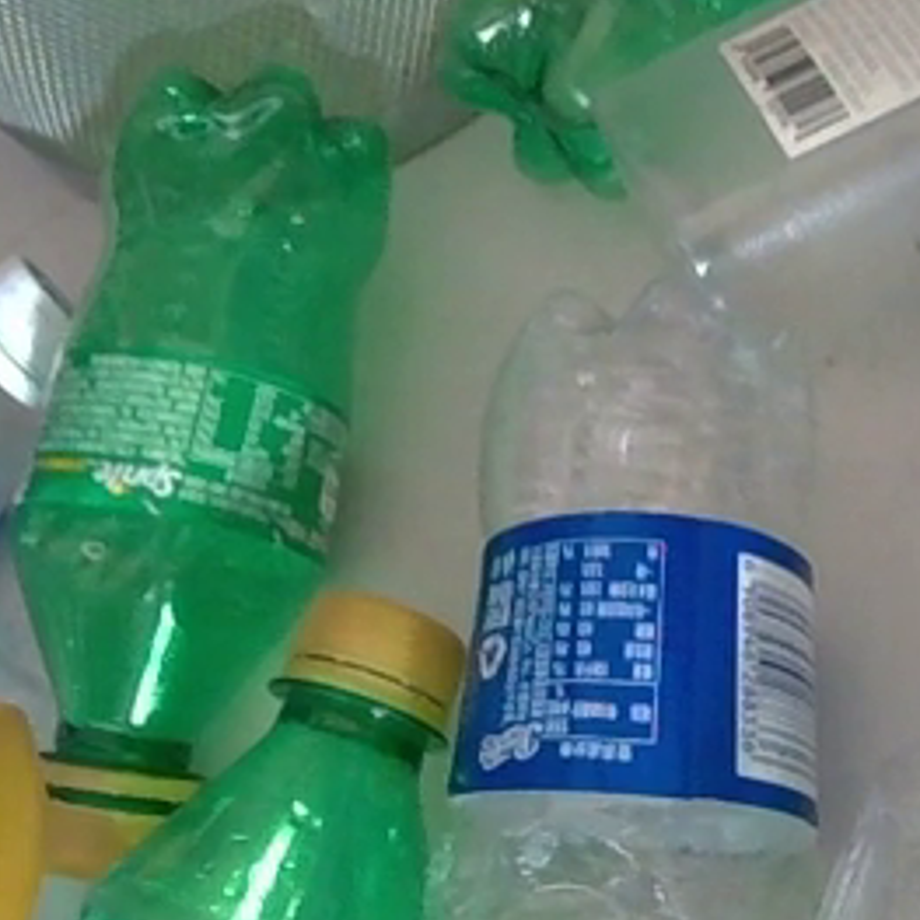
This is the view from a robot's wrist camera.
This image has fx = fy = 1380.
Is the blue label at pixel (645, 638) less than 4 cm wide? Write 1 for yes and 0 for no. 0
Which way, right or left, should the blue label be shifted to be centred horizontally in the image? Left
